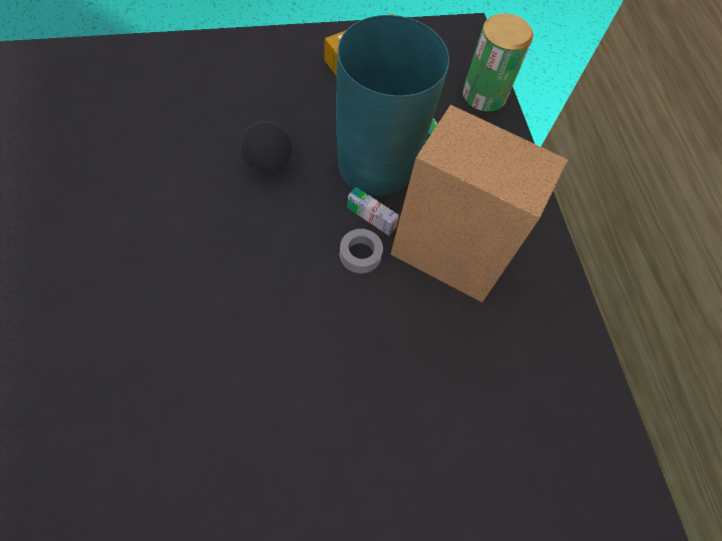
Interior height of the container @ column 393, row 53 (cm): 18.9
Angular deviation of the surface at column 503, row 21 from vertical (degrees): 90
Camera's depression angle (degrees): 63
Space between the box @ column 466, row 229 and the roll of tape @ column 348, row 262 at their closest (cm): 1.2
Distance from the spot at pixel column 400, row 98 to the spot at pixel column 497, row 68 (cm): 24.5
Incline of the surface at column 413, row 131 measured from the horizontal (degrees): 88
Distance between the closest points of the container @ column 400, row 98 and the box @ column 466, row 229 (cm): 2.9
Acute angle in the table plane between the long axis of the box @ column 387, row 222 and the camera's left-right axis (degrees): 37
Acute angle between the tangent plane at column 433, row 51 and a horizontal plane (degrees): 90
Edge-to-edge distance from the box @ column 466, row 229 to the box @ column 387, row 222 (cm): 1.2
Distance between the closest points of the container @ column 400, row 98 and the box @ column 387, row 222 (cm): 1.0
